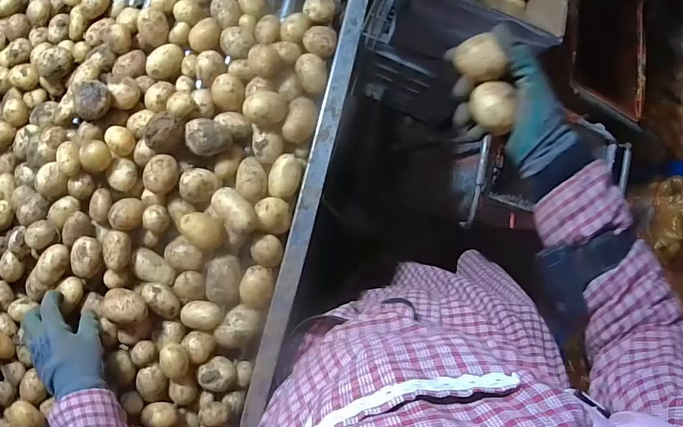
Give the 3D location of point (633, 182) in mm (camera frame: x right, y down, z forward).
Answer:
(1080, -158, 1365)

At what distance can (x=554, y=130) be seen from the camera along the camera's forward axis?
0.402 metres

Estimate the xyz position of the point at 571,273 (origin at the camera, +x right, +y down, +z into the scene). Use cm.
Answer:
(22.2, 4.8, 37.9)

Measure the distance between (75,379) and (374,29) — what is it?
877 millimetres

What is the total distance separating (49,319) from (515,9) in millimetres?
967

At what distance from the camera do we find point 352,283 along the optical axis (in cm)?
164.0

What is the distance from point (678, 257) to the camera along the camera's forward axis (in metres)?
0.919

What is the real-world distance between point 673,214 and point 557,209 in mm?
911

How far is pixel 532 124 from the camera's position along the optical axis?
0.409 m

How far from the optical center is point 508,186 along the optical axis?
0.725m

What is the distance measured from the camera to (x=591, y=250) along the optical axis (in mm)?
371

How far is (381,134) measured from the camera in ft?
4.955

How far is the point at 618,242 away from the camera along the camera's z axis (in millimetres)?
369

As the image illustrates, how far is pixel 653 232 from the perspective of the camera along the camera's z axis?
0.991 m

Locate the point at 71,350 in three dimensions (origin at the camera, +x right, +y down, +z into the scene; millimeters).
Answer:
(-311, 153, 424)
